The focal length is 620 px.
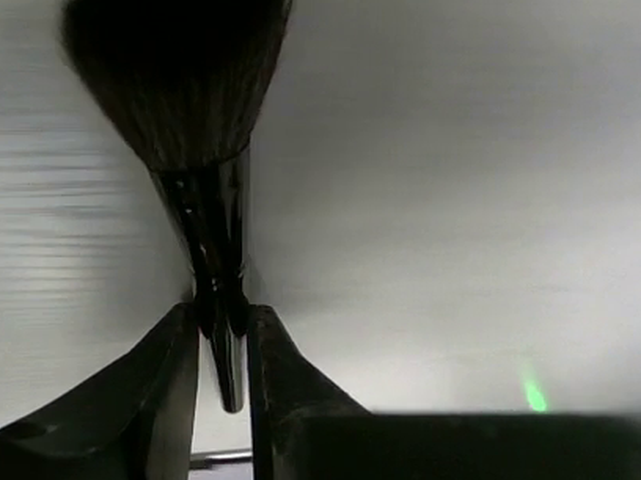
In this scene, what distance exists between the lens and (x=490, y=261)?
0.153 m

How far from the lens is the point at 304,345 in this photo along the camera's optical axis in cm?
17.9

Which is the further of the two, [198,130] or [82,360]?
[82,360]

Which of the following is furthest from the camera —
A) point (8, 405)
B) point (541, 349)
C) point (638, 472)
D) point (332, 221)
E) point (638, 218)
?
point (541, 349)

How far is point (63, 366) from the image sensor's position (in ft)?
0.526

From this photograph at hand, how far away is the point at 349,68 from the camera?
0.088 metres

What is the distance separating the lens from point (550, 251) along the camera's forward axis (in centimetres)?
15.5

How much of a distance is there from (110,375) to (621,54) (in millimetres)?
91

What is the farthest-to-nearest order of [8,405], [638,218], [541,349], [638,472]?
[541,349] → [8,405] → [638,218] → [638,472]

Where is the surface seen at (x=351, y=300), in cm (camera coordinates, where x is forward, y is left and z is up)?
(15.7, -0.7, -1.5)

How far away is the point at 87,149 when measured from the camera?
90 millimetres

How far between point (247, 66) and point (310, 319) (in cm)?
9.4

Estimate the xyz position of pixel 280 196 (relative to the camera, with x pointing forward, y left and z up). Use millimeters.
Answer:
(112, 7, 8)

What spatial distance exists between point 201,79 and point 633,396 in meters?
0.309

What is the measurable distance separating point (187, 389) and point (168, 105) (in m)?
0.060

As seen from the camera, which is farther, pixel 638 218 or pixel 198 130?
pixel 638 218

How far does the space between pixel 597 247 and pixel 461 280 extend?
1.29 inches

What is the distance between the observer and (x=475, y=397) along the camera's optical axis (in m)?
0.270

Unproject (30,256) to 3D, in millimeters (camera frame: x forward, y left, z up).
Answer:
(111, 55, -3)

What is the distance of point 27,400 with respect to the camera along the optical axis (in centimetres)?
17.7

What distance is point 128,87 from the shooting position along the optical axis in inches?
3.14

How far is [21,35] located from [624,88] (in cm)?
9.1

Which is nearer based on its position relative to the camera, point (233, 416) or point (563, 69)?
point (563, 69)
